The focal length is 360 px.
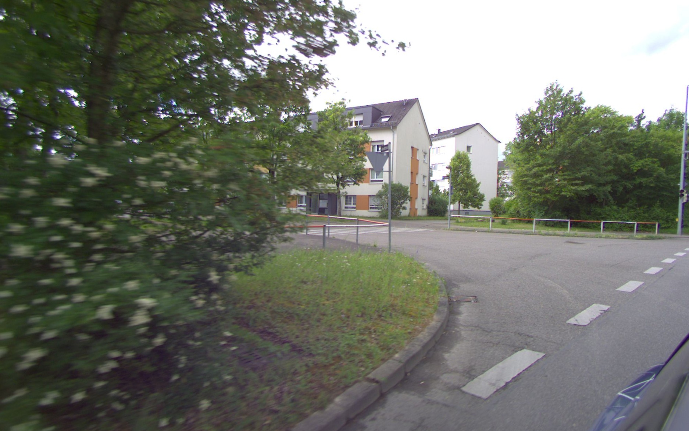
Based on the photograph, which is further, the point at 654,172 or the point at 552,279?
the point at 654,172

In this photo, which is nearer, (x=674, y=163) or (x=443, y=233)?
(x=443, y=233)

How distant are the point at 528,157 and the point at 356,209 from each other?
16.9 metres

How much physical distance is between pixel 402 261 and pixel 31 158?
25.4ft

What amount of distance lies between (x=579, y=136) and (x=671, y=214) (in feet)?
30.6

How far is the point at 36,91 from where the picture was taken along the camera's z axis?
463cm

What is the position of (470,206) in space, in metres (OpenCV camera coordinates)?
(17.88, -1.25, 52.39)

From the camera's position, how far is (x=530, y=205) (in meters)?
35.9

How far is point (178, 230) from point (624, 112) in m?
39.4

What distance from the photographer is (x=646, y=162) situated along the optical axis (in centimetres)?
2872

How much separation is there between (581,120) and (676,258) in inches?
751

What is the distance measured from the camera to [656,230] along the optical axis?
93.4 feet

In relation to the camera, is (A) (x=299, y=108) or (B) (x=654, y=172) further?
(B) (x=654, y=172)

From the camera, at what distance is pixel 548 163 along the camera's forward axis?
29821 millimetres

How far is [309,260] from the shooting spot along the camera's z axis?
7717mm

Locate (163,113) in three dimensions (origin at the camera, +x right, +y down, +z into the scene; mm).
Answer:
(-1401, -755, 2786)

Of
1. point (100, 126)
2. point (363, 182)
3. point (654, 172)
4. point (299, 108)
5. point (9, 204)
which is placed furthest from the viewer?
point (363, 182)

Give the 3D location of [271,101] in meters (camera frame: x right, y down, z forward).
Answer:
(-0.34, -0.51, 1.69)

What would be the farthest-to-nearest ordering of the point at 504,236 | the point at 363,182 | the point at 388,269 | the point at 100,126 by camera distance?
the point at 363,182
the point at 504,236
the point at 388,269
the point at 100,126

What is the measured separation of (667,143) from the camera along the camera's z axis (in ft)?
95.2

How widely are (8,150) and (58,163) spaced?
1424 millimetres

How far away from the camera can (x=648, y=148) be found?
1168 inches

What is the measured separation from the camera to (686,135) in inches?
1178
